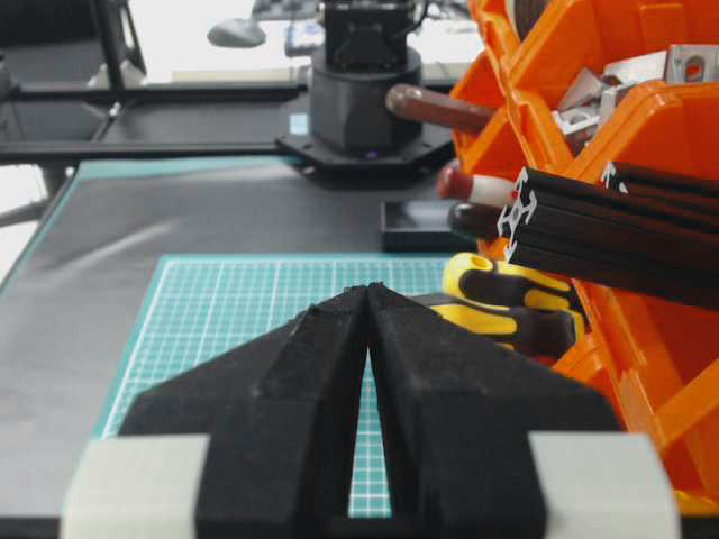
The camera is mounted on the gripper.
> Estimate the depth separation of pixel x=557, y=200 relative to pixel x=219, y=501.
0.113 metres
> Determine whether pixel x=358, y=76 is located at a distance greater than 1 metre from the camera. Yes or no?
No
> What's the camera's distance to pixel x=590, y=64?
0.299 metres
